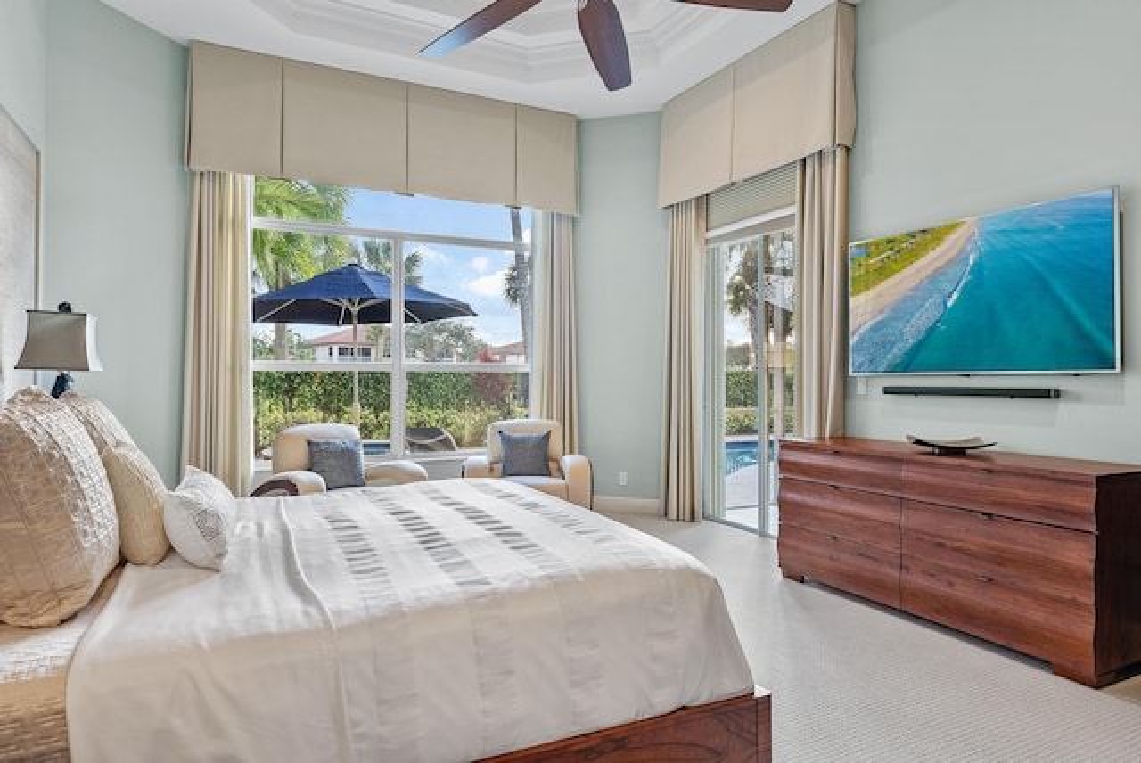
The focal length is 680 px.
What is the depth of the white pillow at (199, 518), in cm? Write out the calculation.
Endpoints: (199, 469), (199, 567)
Real size ≈ 26.4 cm
Apparent size = 567 − 469 = 98 px
Distance = focal length × real size / apparent size = 680 × 26.4 / 98 = 183.2 cm
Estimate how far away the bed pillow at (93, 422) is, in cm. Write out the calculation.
Endpoints: (60, 397), (136, 446)
Real size ≈ 27.7 cm
Apparent size = √((136 − 60)² + (446 − 397)²) = 90 px
Distance = focal length × real size / apparent size = 680 × 27.7 / 90 = 209.3 cm
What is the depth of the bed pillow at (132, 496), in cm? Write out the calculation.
Endpoints: (128, 442), (152, 565)
Real size ≈ 33.8 cm
Apparent size = √((152 − 128)² + (565 − 442)²) = 125 px
Distance = focal length × real size / apparent size = 680 × 33.8 / 125 = 183.9 cm
